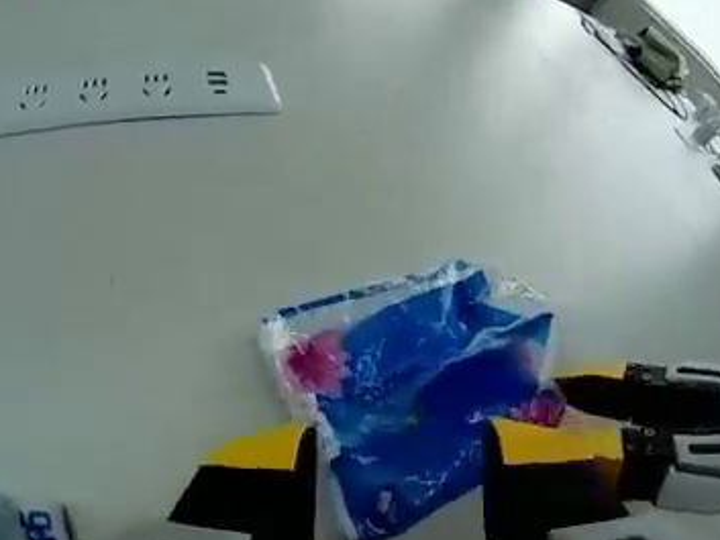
The point at (374, 459) has a depth from the camera of sixteen centimetres.
The point at (555, 113) appears at a camera distance of forty-four centimetres.
The z-distance from the camera to the point at (718, 227) is fifty-two centimetres.
Of the point at (139, 473) and the point at (125, 259), the one nearer the lens is the point at (139, 473).
Of the point at (382, 245) and the point at (421, 430), nearest the camera position is the point at (421, 430).
The segment joining the point at (125, 259) and the point at (374, 459) has a length of fourteen centimetres.
